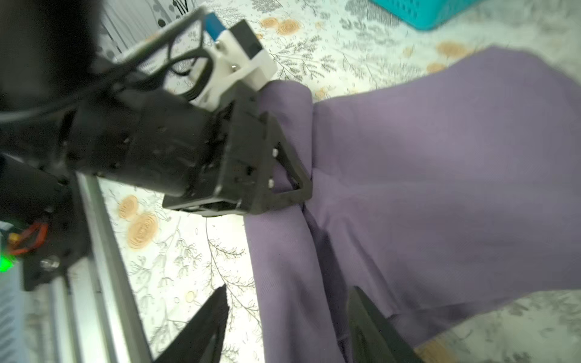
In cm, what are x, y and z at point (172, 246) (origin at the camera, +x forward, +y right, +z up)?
(22.0, -12.5, -6.6)

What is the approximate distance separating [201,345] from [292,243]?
0.095m

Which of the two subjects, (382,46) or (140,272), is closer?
(140,272)

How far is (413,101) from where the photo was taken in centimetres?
22.7

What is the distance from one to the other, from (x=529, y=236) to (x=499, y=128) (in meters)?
0.093

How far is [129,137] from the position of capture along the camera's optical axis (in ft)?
0.324

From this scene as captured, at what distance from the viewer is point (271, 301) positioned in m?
0.145

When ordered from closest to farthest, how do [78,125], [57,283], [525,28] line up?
[78,125] → [57,283] → [525,28]

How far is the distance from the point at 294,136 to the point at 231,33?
0.289 feet

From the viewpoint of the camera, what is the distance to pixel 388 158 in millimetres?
201

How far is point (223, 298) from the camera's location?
89mm

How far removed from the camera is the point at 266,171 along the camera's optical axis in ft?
0.425

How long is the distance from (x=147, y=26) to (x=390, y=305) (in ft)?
2.088

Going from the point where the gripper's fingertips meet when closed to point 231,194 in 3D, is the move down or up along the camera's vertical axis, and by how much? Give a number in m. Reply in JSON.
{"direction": "up", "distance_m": 0.044}

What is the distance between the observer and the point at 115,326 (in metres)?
0.198

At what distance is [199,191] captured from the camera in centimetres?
11.6

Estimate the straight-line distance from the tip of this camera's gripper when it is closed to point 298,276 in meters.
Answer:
0.057

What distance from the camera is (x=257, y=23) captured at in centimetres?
36.2

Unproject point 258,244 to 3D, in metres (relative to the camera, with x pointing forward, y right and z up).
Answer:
(0.159, -0.023, -0.046)

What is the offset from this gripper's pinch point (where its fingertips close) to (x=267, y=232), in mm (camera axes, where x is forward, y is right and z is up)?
(64, -16, 13)

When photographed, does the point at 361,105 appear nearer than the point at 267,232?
No

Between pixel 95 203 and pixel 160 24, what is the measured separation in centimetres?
41.2

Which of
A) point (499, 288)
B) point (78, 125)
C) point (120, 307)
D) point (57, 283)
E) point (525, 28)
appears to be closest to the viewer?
point (78, 125)

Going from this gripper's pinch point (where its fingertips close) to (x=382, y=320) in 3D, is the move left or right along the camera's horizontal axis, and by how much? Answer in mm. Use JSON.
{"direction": "right", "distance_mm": 33}

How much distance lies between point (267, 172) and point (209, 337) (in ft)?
0.270

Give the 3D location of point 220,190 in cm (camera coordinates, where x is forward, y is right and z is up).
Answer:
(10.3, -3.4, -0.4)

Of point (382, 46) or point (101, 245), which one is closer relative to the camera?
point (101, 245)
